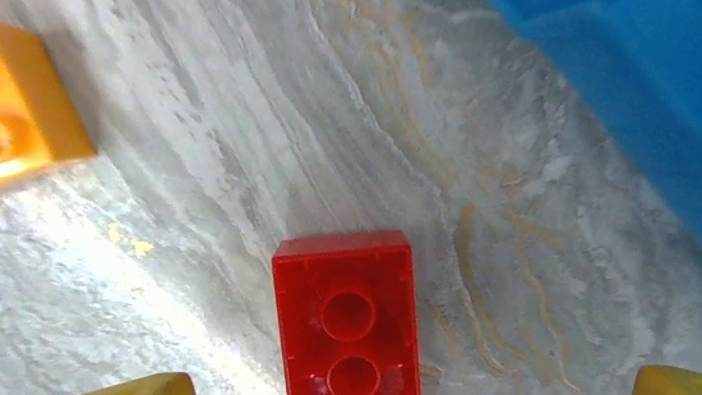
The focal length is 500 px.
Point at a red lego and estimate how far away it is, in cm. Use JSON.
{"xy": [345, 286], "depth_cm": 11.4}
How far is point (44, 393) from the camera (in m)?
0.131
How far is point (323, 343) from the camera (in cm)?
11.8
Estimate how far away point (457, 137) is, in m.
0.135
